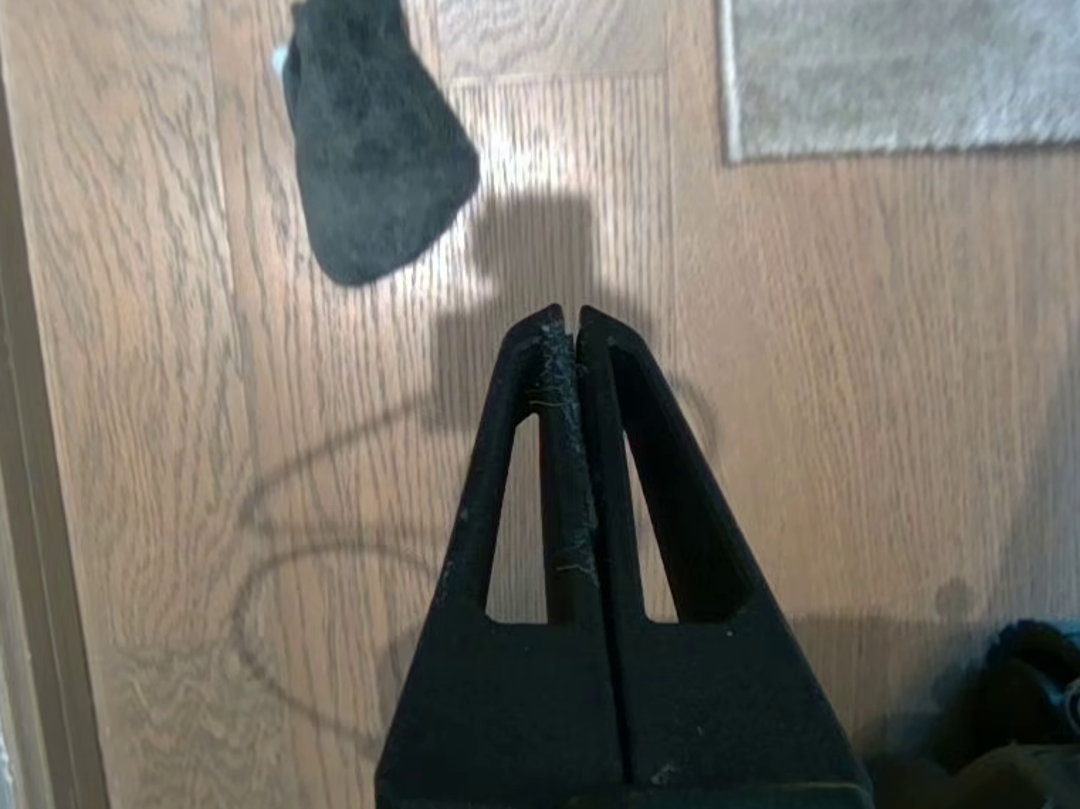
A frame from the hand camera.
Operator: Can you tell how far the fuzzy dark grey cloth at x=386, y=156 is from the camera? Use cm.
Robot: 47.9
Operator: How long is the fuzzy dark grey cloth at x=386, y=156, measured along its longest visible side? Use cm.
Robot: 14.4
